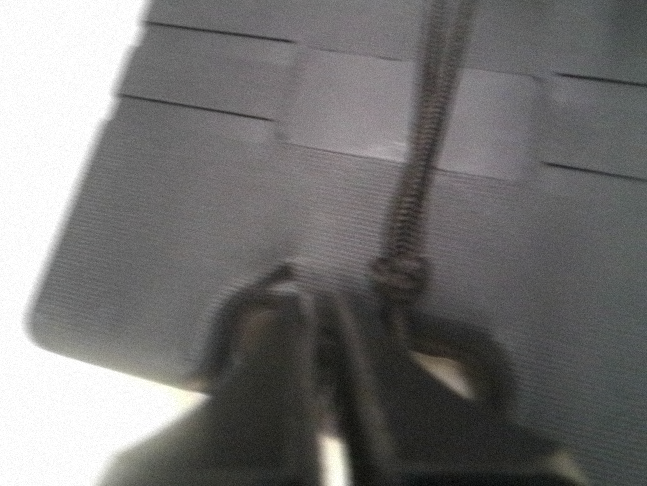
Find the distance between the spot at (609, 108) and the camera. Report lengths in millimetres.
187 mm
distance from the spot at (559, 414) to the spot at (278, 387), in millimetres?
120 mm
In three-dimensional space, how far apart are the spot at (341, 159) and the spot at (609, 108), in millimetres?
101 mm
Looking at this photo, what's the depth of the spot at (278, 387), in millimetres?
74 mm
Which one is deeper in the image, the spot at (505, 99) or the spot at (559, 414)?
the spot at (505, 99)
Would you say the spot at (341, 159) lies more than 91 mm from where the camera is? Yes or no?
yes
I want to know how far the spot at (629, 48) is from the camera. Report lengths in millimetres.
192 mm
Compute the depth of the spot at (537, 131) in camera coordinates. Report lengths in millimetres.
188 mm
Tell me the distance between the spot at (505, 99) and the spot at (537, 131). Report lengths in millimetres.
17 mm
